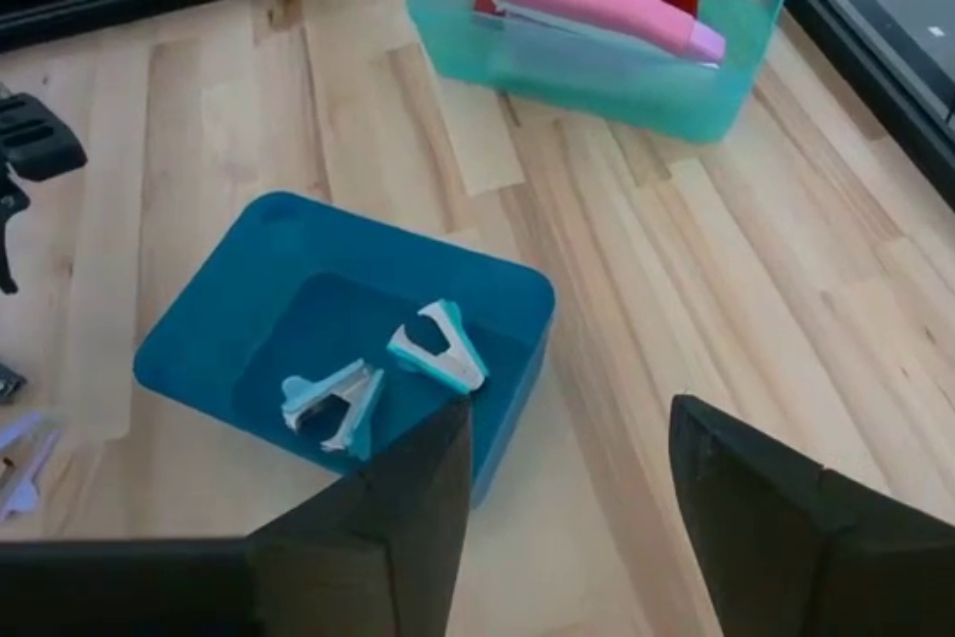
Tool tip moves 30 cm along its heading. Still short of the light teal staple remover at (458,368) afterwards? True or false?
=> false
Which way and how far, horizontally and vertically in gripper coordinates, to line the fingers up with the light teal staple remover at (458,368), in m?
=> 0.046 m left, 0.081 m down
